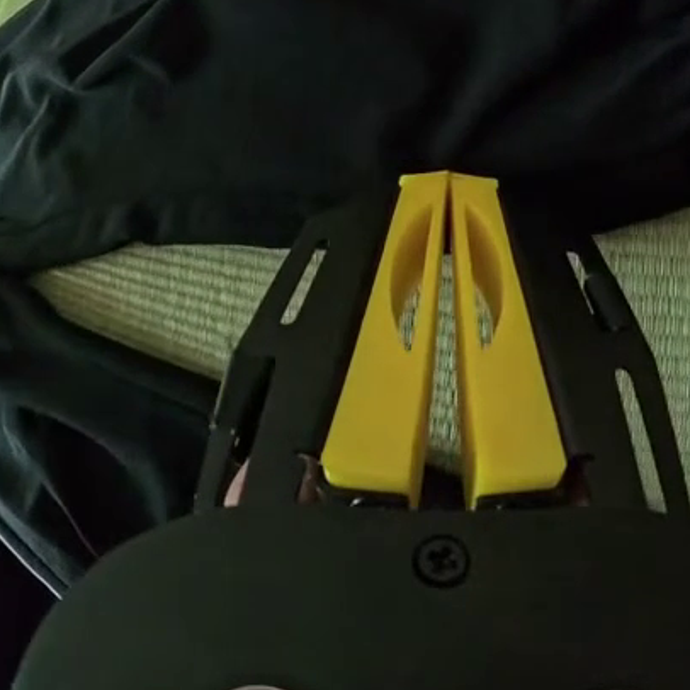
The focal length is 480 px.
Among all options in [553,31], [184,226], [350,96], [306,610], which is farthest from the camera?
[184,226]

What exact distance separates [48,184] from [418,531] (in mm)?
355

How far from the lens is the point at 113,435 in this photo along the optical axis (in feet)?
0.879

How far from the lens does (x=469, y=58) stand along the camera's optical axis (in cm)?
16.1

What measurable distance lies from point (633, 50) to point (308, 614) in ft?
0.634

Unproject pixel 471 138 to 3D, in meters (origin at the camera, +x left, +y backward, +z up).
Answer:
(-0.048, -0.168, 0.079)

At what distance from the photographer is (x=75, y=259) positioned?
1.007 ft

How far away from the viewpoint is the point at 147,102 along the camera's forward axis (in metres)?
0.246

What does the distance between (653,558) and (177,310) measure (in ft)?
0.821

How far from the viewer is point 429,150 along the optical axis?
0.176 m

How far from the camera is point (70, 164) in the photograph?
28.8 cm

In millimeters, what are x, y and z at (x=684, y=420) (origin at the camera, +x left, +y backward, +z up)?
(-120, -150, -36)

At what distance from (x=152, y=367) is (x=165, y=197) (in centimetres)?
9.3

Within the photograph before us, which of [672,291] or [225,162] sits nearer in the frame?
[672,291]

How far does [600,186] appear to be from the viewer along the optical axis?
0.489 ft

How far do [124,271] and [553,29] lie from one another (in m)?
0.267

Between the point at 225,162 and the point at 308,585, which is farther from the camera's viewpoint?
the point at 225,162

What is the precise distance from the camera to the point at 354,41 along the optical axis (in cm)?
18.1

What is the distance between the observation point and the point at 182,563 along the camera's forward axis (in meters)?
0.058

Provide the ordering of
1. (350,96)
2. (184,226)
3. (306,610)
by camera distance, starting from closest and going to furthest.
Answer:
(306,610), (350,96), (184,226)

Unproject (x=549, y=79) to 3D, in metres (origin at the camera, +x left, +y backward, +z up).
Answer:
(-0.076, -0.149, 0.098)

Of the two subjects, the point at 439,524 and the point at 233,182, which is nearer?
the point at 439,524

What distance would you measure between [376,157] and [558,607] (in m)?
0.175
